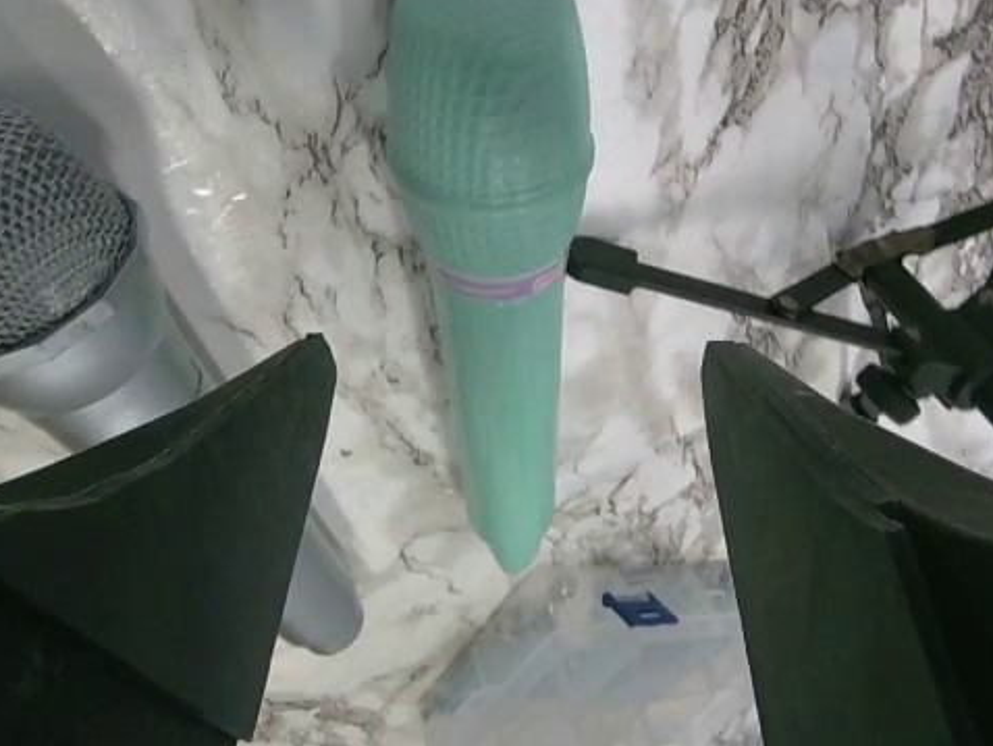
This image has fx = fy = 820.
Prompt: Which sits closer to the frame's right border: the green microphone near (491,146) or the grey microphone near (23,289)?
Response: the green microphone

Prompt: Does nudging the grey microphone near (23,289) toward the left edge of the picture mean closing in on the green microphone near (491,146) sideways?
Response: no

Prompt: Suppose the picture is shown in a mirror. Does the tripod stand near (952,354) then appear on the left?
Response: yes

